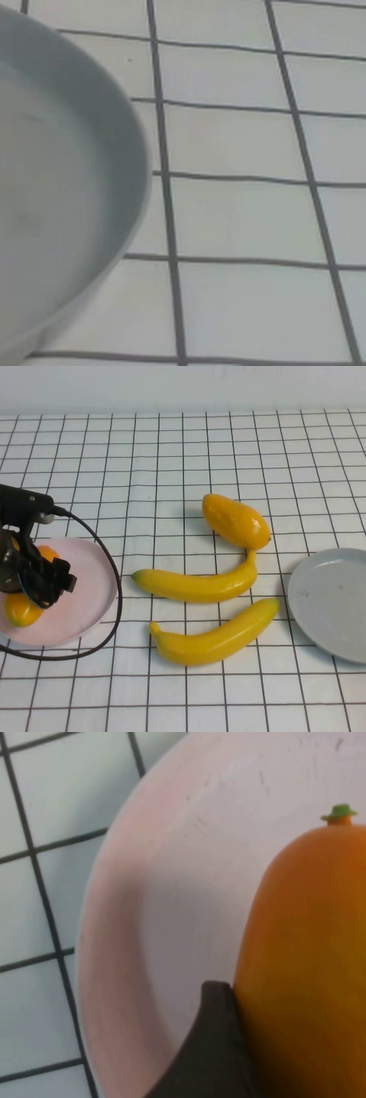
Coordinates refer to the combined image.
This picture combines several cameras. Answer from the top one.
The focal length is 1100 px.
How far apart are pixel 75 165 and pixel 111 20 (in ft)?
0.32

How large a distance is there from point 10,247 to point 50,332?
0.04 meters

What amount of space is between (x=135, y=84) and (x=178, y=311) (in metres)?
0.11

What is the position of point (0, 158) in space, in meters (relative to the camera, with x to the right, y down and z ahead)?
(-0.056, -0.007, 0.343)

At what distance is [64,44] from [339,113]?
10.0cm

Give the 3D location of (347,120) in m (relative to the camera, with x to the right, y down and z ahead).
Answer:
(0.058, -0.022, 0.389)

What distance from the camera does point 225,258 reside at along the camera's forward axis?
32.4 cm

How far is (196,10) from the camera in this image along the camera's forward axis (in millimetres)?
437

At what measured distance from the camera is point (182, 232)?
33.1 cm

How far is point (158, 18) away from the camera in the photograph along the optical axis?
428 mm

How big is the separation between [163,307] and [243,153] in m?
0.08

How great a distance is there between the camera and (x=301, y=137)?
37.8 cm

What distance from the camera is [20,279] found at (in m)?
0.30

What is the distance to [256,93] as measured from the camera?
39.6 centimetres

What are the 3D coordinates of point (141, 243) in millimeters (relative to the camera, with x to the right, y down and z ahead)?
(-12, 18, 325)

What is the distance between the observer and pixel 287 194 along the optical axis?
0.35 metres

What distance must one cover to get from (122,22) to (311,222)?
4.95 inches

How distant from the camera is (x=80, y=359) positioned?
286 millimetres
